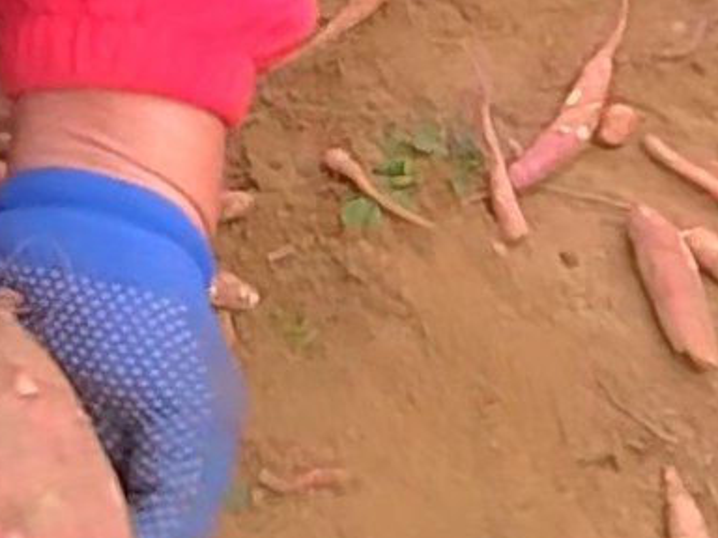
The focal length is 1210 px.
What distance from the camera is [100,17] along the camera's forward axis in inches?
13.07

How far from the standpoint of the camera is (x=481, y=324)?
0.568 m

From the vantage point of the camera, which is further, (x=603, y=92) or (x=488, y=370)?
(x=603, y=92)

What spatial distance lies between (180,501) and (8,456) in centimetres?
5.0

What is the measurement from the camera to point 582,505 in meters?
0.540

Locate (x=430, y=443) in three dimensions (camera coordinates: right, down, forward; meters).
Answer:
(0.032, 0.077, 0.541)

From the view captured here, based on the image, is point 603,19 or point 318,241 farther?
point 603,19

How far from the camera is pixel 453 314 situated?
565 millimetres

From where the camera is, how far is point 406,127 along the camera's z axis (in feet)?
1.979

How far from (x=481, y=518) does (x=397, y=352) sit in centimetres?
8.3

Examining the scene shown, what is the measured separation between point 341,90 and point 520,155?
9.9cm

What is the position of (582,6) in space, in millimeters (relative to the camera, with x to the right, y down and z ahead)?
(123, -145, 671)

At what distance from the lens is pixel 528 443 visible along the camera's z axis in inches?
21.54

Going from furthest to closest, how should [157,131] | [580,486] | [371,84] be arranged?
[371,84] → [580,486] → [157,131]

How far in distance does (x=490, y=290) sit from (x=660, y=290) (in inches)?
3.14

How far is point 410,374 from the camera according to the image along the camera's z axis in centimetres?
55.3

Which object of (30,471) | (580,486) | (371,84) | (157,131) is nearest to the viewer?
(30,471)

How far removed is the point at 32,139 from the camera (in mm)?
349

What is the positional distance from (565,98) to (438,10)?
85mm

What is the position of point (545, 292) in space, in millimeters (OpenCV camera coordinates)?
(89, 11, 583)

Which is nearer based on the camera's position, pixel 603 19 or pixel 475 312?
pixel 475 312

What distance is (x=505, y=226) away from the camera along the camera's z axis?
1.903ft

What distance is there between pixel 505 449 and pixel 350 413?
70 mm
